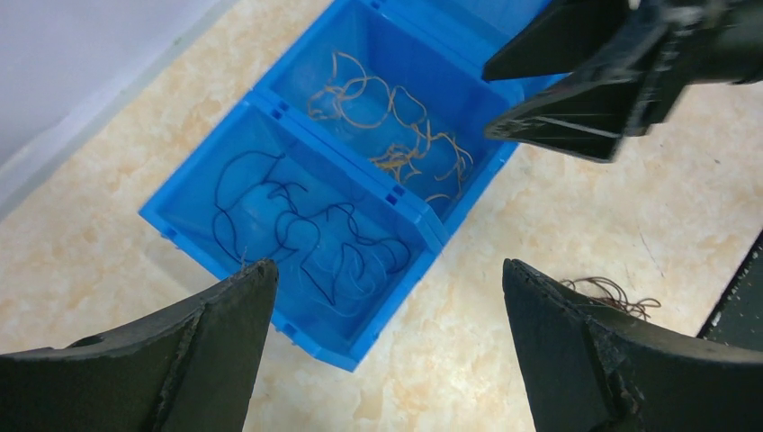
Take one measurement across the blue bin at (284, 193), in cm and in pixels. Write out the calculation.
Physical size ≈ 23.9 cm
Edges: (281, 57), (467, 211)
Size in the image = √((467 − 281)² + (211 − 57)²) = 241 px
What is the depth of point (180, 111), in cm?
47.9
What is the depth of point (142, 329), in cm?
8.0
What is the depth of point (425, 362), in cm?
42.7
